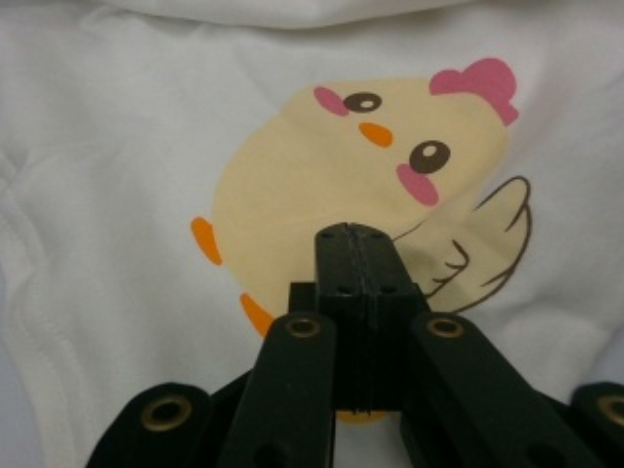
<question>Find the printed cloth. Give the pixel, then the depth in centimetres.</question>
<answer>[340, 166], 12.8 centimeters</answer>
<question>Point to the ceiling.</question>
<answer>This photo doesn't show any ceiling.</answer>
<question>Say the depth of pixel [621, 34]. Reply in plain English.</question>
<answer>It's about 14.1 centimeters away.</answer>
